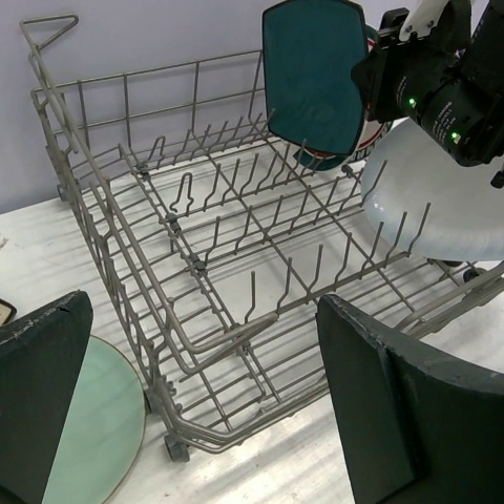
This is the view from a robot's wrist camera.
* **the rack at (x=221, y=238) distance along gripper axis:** 306 mm
